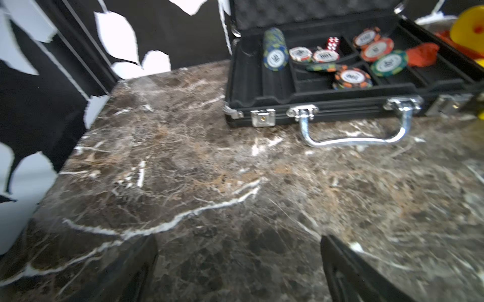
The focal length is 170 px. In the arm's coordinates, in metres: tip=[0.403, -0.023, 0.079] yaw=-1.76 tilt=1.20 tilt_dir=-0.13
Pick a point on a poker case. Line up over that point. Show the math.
Poker case: at (291, 102)
Where the gripper would land: (249, 263)
Error right in the picture ≈ 0.062 m
Error up in the picture ≈ 0.146 m
Picture right, in the arm's axes = (cos(yaw), sin(yaw)) = (cos(-1.76), sin(-1.76)) = (-0.188, -0.982)
Picture up, in the arm's axes = (-sin(yaw), cos(yaw)) = (0.982, -0.188)
Move = error right × picture right + error up × picture up = 0.062 × (-0.188, -0.982) + 0.146 × (0.982, -0.188) = (0.132, -0.088) m
New position = tip + move = (0.403, -0.023) + (0.132, -0.088) = (0.535, -0.111) m
Length of the move = √(0.132² + (-0.088)²) = 0.159 m
Already lined up (within 0.02 m)? 0.159 ≥ 0.02, so no
